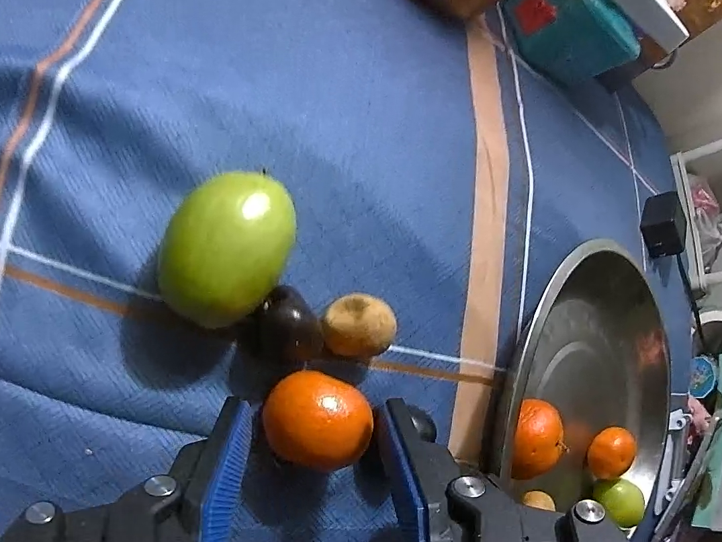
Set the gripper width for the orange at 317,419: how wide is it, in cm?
3.7 cm
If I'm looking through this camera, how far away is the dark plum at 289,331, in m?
0.131 m
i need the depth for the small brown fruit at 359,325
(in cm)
14.2 cm
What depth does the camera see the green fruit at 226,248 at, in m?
0.114 m
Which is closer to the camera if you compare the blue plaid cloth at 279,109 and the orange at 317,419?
The orange
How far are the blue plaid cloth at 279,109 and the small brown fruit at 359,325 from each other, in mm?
94 mm
